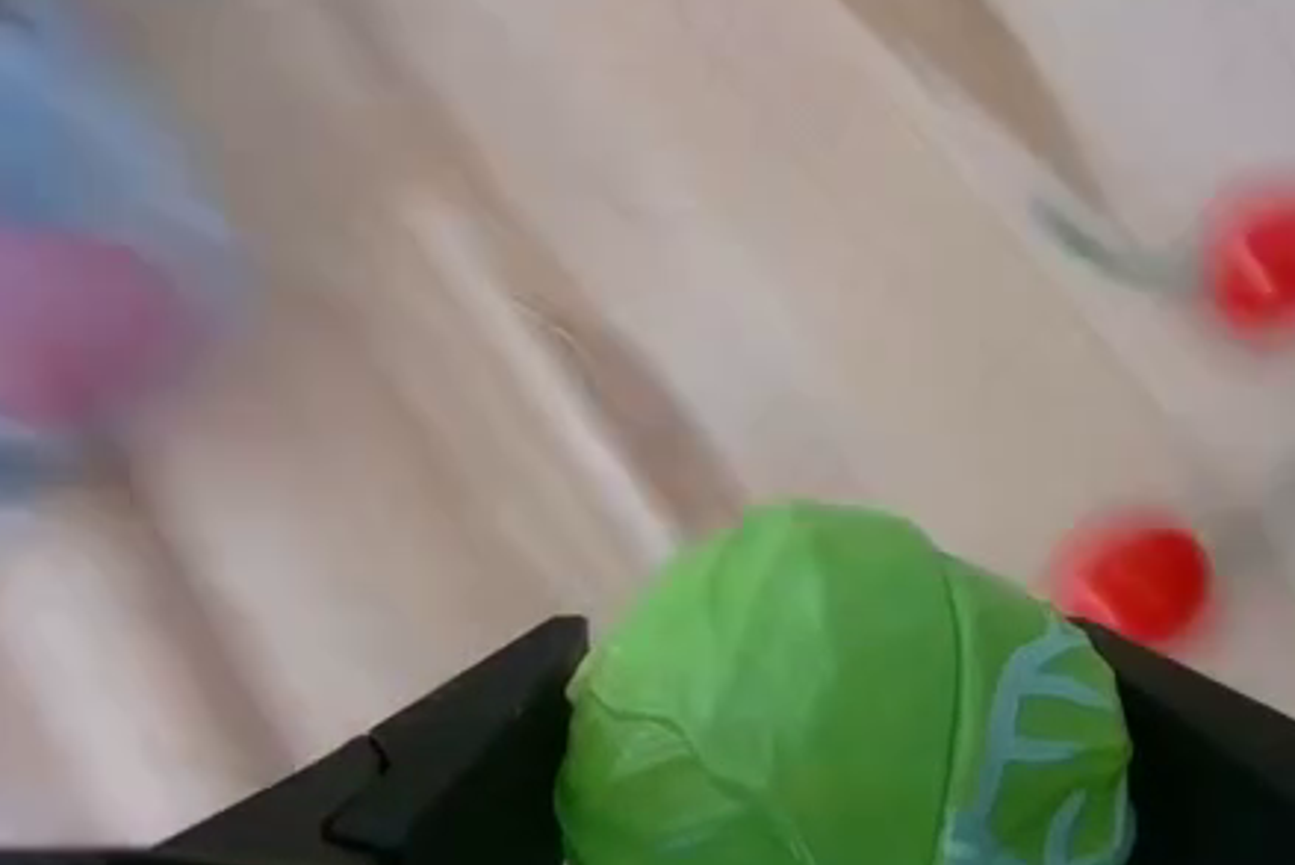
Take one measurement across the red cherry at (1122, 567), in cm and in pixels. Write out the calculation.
Actual span ≈ 2.6 cm
Endpoints: (1066, 545), (1209, 601)
Apparent span = √((1209 − 1066)² + (601 − 545)²) = 154 px
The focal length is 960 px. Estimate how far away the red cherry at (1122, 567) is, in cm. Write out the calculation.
Distance = focal length × actual span ÷ apparent span = 960 × 2.6 ÷ 154 = 16.2 cm
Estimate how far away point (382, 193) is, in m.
0.209
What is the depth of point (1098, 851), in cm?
8.0
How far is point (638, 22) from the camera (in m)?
0.206
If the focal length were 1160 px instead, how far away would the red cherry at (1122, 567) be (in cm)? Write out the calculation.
Distance = focal length × actual span ÷ apparent span = 1160 × 2.6 ÷ 154 = 19.6 cm
